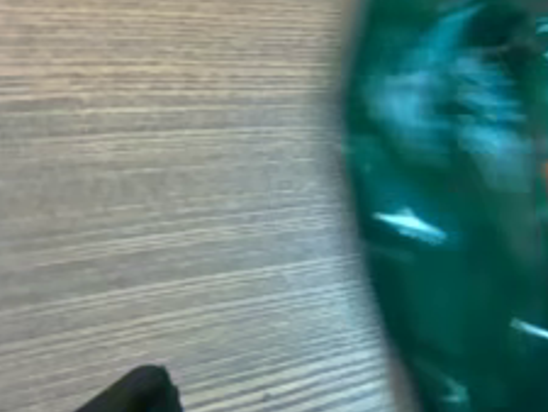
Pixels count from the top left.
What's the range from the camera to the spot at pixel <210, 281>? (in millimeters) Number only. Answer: 358
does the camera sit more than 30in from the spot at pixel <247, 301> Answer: No.
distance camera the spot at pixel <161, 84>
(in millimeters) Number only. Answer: 360
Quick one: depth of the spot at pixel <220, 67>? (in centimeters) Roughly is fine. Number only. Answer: 37
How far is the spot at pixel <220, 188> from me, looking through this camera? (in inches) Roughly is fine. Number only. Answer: 14
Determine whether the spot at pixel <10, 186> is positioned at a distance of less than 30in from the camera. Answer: Yes.
